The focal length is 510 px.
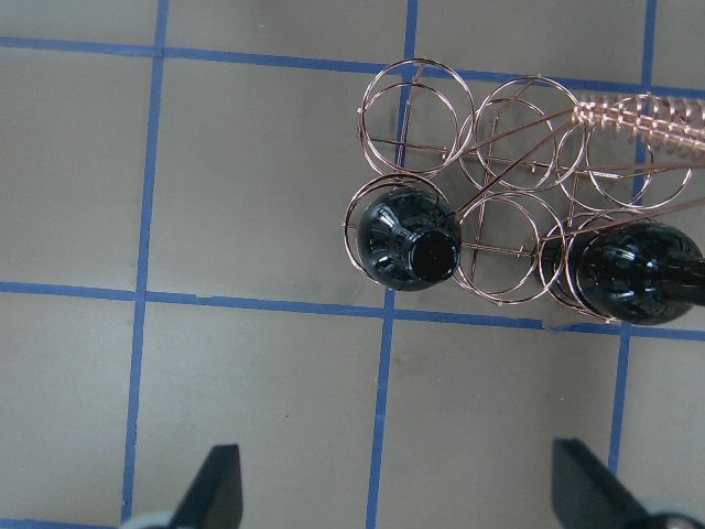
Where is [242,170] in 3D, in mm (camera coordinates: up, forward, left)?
(92, 501, 109)

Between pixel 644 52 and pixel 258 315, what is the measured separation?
460 mm

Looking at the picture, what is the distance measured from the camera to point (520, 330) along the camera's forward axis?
0.509m

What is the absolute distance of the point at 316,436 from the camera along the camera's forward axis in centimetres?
51.1

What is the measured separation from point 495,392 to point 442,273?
0.304 metres

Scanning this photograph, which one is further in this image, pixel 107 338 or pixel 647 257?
pixel 107 338

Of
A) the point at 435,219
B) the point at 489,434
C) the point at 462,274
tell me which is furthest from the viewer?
the point at 489,434

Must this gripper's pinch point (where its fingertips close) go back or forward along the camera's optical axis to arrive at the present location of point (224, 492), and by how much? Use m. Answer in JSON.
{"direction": "back", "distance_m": 0.032}

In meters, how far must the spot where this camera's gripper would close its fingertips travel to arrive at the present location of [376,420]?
0.365

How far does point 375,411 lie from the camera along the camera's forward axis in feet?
1.676

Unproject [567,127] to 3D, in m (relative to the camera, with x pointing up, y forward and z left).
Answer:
(0.134, 0.499, -0.207)

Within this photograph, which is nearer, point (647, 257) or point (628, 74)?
point (647, 257)

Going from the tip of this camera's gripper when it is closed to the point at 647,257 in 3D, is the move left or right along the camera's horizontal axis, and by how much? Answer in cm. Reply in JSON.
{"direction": "right", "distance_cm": 18.0}

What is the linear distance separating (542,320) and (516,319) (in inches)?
1.03

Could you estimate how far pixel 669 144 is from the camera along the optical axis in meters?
0.187

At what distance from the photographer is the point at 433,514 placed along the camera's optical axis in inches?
20.29

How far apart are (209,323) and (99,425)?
0.151 metres

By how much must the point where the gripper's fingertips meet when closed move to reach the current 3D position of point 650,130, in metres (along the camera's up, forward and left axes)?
(0.106, 0.024, -0.095)

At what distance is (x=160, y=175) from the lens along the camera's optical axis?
50.1 centimetres

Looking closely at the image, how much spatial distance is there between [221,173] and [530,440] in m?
0.405

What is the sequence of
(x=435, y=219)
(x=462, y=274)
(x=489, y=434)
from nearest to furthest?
1. (x=435, y=219)
2. (x=462, y=274)
3. (x=489, y=434)

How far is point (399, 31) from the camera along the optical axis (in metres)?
0.497

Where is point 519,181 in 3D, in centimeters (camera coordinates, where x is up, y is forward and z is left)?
(8.2, 50.4, -16.2)

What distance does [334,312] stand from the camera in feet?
1.664

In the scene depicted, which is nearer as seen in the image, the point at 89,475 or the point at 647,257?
the point at 647,257

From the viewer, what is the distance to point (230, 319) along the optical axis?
19.94 inches

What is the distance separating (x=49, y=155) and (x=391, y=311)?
368 millimetres
